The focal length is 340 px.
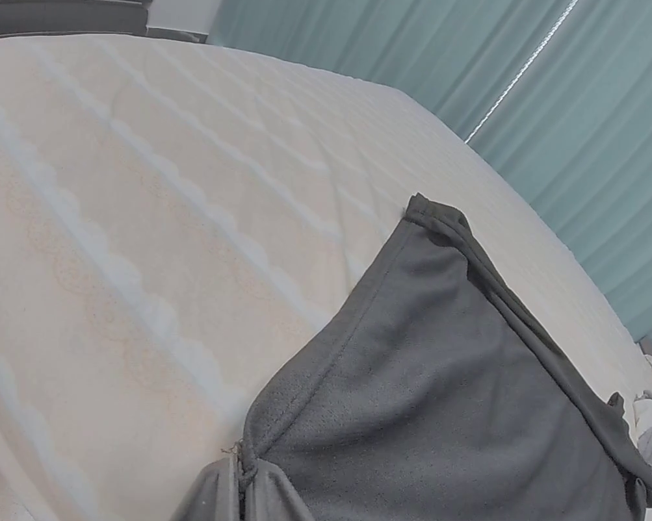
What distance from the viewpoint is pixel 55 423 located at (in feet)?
0.301

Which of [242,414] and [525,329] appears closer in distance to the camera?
[242,414]

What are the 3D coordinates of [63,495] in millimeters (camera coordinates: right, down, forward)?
(-97, 91, 84)

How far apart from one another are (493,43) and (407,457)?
5.637 feet

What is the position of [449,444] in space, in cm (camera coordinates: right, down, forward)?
(7.7, 10.4, 18.0)

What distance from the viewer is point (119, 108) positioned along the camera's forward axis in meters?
0.228

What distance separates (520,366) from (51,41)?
571 mm

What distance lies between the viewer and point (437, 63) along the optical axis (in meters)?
1.471

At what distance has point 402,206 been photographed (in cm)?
38.9

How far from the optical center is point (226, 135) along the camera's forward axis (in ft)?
0.933

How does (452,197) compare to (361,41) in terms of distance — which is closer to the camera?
(452,197)

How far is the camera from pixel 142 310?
0.449 ft

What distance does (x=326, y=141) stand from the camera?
0.402m

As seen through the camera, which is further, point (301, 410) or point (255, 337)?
point (255, 337)

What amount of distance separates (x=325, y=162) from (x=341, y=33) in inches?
66.06

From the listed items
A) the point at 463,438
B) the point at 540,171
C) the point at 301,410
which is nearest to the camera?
the point at 301,410

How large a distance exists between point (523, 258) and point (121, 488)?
0.656 meters

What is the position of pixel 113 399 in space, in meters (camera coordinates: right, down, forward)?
(-0.082, 0.055, 0.107)

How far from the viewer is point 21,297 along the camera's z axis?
0.353 feet

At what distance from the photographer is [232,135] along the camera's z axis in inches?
11.44

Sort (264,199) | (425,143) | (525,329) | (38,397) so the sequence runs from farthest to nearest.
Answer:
1. (425,143)
2. (525,329)
3. (264,199)
4. (38,397)

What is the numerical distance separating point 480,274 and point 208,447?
11.79 inches

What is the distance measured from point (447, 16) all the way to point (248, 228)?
5.603 feet
